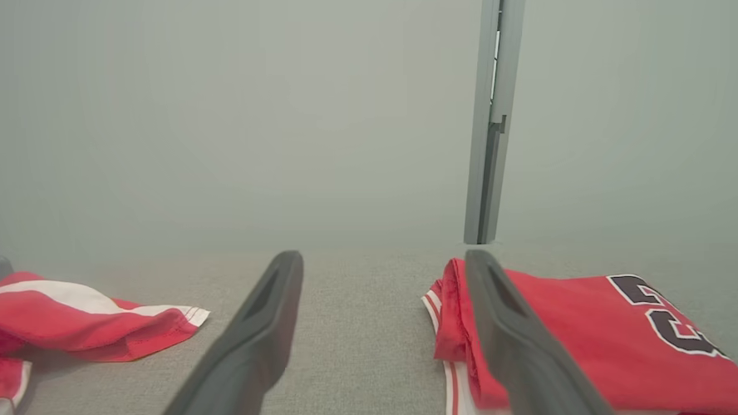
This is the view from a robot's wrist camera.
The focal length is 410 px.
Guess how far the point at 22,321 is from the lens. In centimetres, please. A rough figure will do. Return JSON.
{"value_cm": 30}
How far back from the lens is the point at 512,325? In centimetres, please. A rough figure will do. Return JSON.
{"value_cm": 8}
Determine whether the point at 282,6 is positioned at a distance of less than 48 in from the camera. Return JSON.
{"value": true}
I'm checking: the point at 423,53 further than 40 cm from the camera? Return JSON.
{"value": true}
